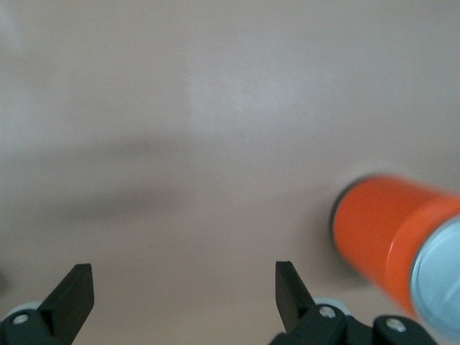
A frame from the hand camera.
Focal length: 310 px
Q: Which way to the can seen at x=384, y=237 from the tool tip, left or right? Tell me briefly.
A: Right, I think.
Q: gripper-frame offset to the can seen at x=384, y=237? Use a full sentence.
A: You'd move 10.1 inches to the right, 3.3 inches down and 9.6 inches forward.
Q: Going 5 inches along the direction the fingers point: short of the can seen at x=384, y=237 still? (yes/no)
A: Yes
